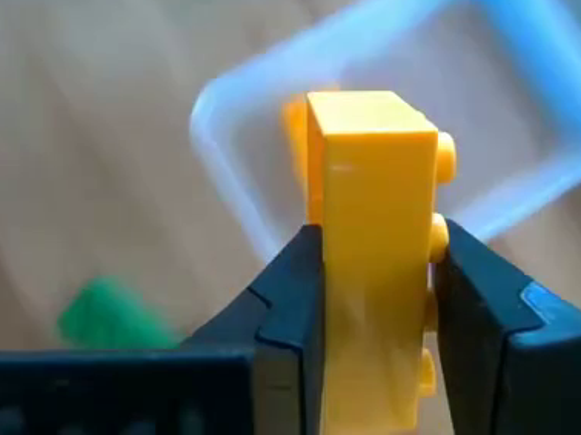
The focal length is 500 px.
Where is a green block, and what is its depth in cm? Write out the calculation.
Location: (108, 322)
Endpoints: (62, 314), (157, 314)
Apparent size = 157 - 62 = 95 px
True size: about 5.0 cm
Distance = focal length * true size / apparent size = 500 * 5.0 / 95 = 26.3 cm
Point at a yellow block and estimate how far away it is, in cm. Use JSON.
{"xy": [381, 152], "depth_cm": 8.3}
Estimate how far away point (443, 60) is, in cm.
30.8
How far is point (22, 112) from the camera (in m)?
0.290
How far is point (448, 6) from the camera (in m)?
0.311
